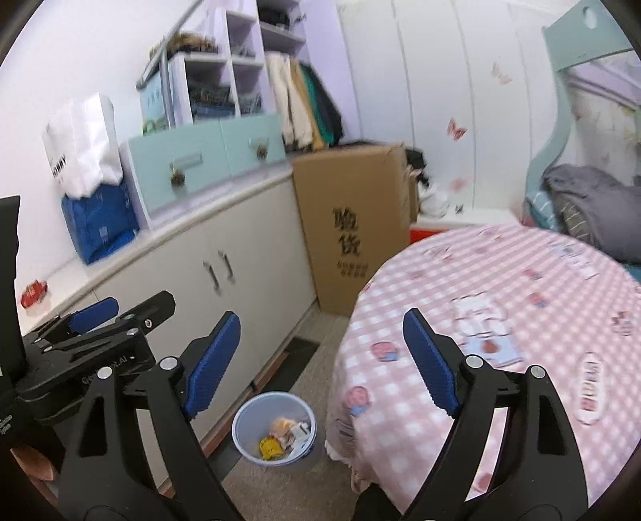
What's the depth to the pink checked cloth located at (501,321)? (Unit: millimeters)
231 millimeters
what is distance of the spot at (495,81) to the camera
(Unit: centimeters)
94.2 centimeters
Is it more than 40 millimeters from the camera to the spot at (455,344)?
yes
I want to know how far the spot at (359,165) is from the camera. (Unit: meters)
0.889 meters
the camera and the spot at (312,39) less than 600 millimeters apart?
no
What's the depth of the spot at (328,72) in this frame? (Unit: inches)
50.8 inches
